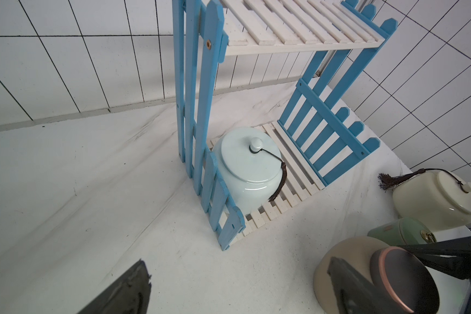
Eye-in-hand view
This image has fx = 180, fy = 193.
If we only count the gripper's forward direction, how far is the green canister from the fingertips?
Options: 59 millimeters | 194 millimeters | 130 millimeters | 88 millimeters
194 millimeters
hmm, the green canister... left of my hand or right?
Options: left | right
right
